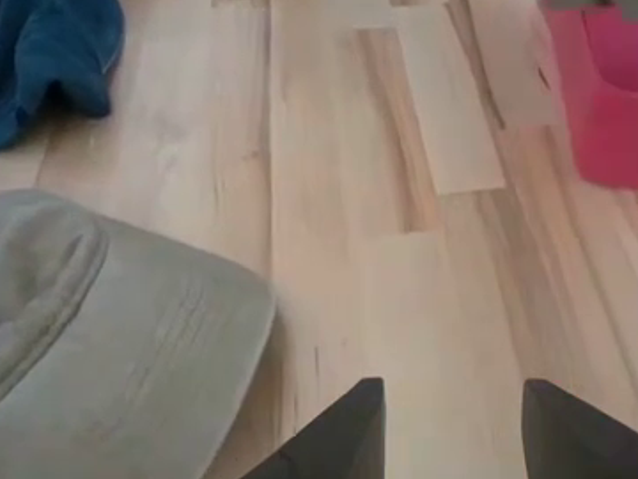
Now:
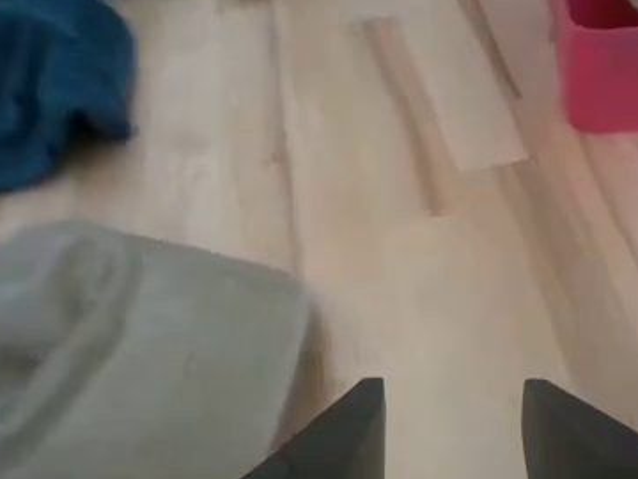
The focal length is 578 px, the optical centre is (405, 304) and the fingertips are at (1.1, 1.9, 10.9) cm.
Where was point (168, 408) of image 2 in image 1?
[119, 396]
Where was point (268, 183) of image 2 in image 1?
[245, 179]
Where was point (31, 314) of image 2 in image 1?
out of view
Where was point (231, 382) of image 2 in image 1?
[188, 375]
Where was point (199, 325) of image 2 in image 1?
[160, 314]
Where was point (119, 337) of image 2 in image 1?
[75, 318]
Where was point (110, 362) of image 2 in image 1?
[62, 343]
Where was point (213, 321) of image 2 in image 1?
[175, 312]
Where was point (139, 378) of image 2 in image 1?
[91, 363]
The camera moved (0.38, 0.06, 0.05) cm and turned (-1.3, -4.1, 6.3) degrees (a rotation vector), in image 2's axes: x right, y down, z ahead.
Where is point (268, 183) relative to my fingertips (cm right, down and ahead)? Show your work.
In image 1: (245, 179)
Lens distortion: small
With the camera's turn undone = (245, 179) rotated by (1.3, 4.1, -6.3) degrees = (275, 183)
Shift in x = 275 - 268 = 7 px, too small to triangulate
Estimated depth ≈ 33.8 cm
Right of the camera = (x - centre x) * depth / focal length = (268 - 405) * 33.8 / 578 = -8.0 cm
Down from the camera = (y - centre y) * depth / focal length = (183 - 304) * 33.8 / 578 = -7.1 cm
Offset = (right, down, depth) - fingertips = (-8.0, -7.1, 33.8) - (1.1, 1.9, 10.9) = (-9.1, -9.0, 22.9) cm
Between the fingers? no
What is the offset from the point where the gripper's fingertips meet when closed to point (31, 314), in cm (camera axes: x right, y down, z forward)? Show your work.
In image 1: out of view, so can't triangulate
Estimated depth ≈ 25.1 cm
Right of the camera ≈ -16.4 cm
Down from the camera ≈ 0.4 cm
Offset = (right, down, depth) - fingertips = (-16.4, 0.4, 25.1) - (1.1, 1.9, 10.9) = (-17.5, -1.5, 14.2) cm
Between the fingers? no
